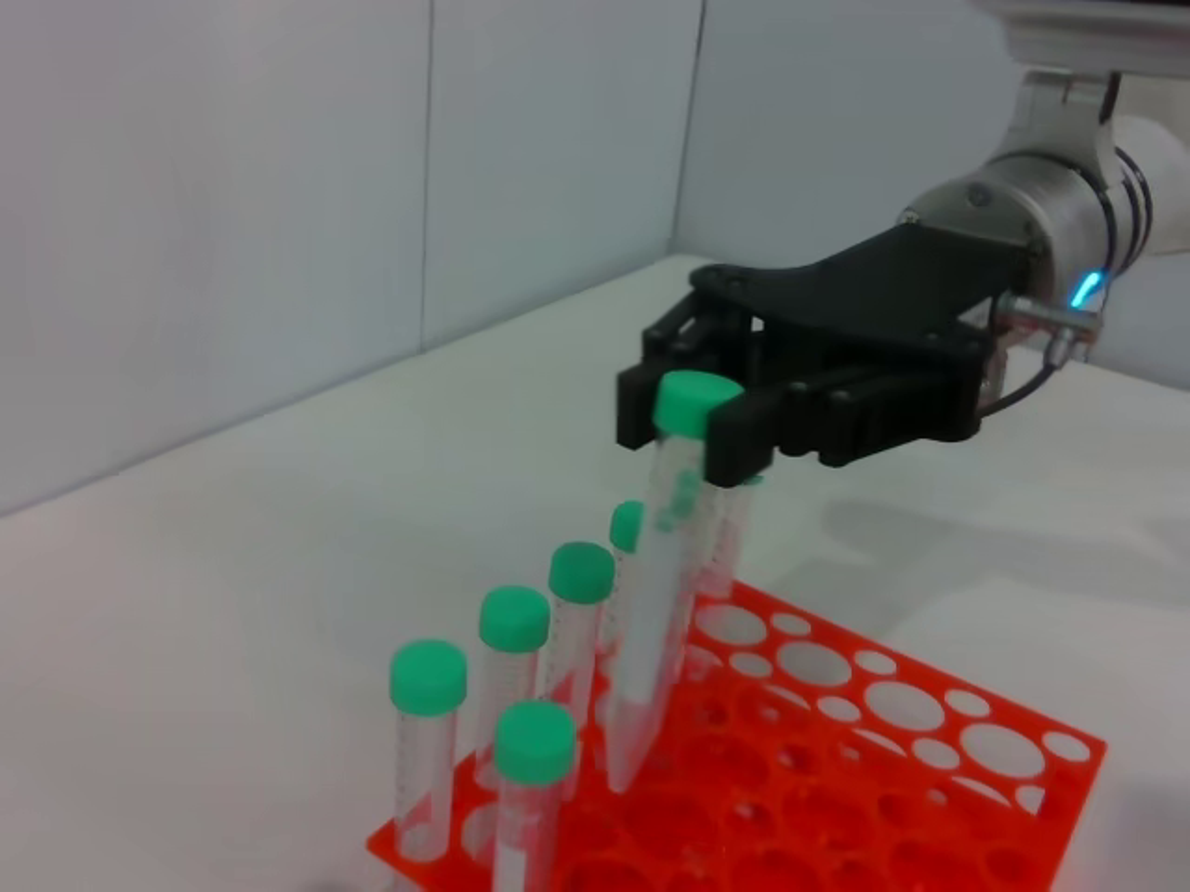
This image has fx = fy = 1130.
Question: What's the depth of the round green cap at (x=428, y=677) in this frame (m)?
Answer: 0.307 m

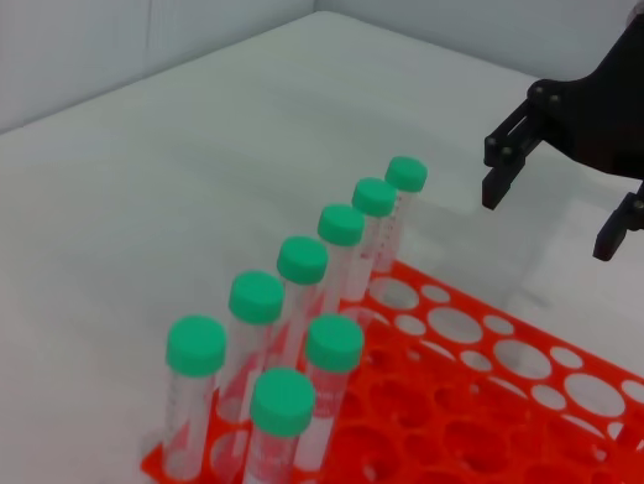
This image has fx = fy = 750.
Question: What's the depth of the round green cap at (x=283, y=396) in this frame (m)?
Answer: 0.249 m

